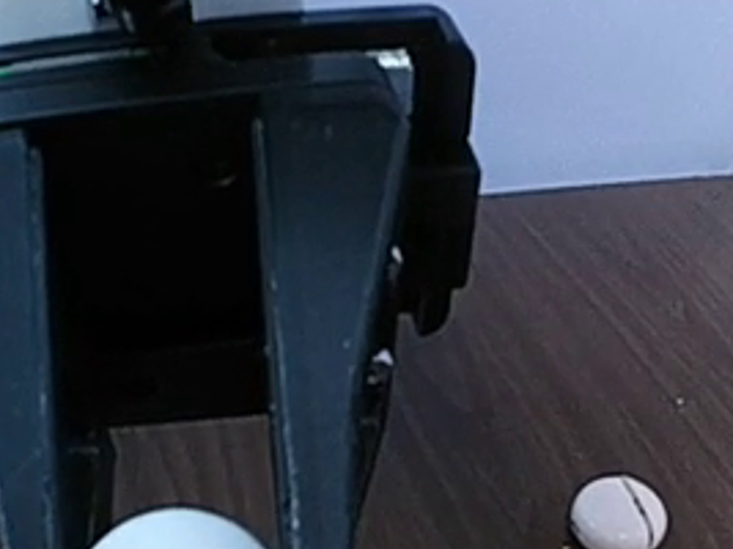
**0.08 metres: is the surface at (113, 28) farther than that from the camera? Yes or no?**
Yes

**Hey, which is nearer the camera, the surface at (621, 130) or the surface at (182, 23)? Answer in a sentence.**
When the surface at (621, 130) and the surface at (182, 23) are compared by distance to the camera, the closer is the surface at (182, 23).

**What is the distance between the camera and the surface at (525, 289)? In m, please. Answer in a sentence.**
The surface at (525, 289) appears at a camera distance of 0.661 metres.

**Not the pixel distance, the real one: how far is the surface at (229, 69) from the surface at (501, 544)? In m, please. Answer in a sentence.**
The straight-line distance between the surface at (229, 69) and the surface at (501, 544) is 0.379 metres.

